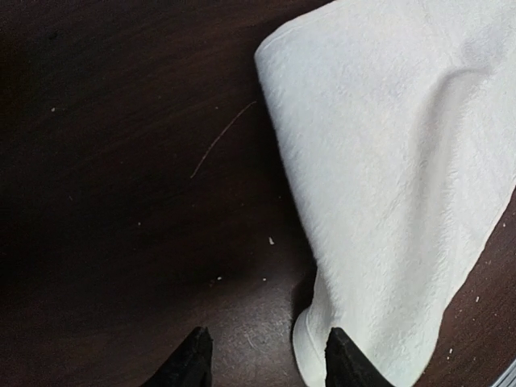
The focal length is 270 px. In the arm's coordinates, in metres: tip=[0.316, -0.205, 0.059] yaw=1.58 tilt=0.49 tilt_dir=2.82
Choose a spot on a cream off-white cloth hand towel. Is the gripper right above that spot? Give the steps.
Cream off-white cloth hand towel: pixel (389, 93)
Where the gripper would land: (251, 300)
Offset right in the picture ≈ 0.086 m
Offset up in the picture ≈ 0.126 m
Picture right, in the arm's axes = (cos(yaw), sin(yaw)) = (cos(1.58), sin(1.58)) = (-0.009, 1.000)
Picture up, in the arm's axes = (-sin(yaw), cos(yaw)) = (-1.000, -0.009)
Move = offset right × picture right + offset up × picture up = 0.086 × (-0.009, 1.000) + 0.126 × (-1.000, -0.009) = (-0.127, 0.085) m
New position = tip + move = (0.316, -0.205) + (-0.127, 0.085) = (0.189, -0.120) m
Distance to move = √((-0.127)² + 0.085²) = 0.153 m
Lined up (within 0.02 m)? 0.153 ≥ 0.02, so no
